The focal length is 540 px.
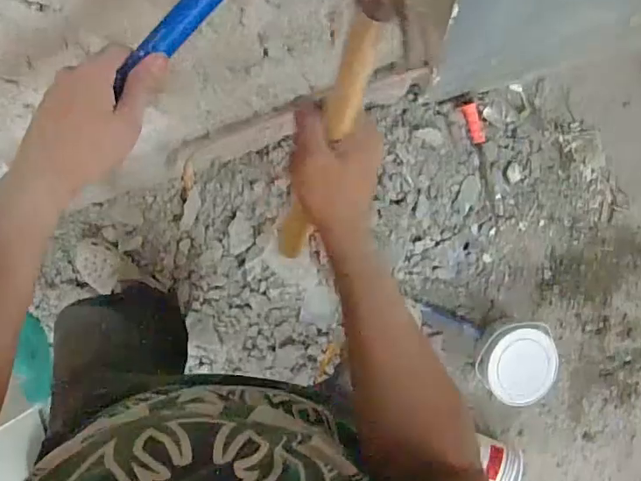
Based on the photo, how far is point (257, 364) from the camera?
1379 mm

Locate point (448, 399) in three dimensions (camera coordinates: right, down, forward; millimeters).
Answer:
(111, 127, 424)

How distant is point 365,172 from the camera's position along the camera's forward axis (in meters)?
0.435

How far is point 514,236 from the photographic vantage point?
52.44 inches

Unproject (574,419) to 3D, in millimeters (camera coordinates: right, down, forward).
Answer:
(750, 479, 1345)

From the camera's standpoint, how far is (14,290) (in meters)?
0.301

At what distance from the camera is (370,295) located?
0.432m

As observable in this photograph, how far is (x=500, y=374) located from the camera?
114.8 cm

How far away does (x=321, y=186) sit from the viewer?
43.6 centimetres

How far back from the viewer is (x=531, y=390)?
1.122 meters

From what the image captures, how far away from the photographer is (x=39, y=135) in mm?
330
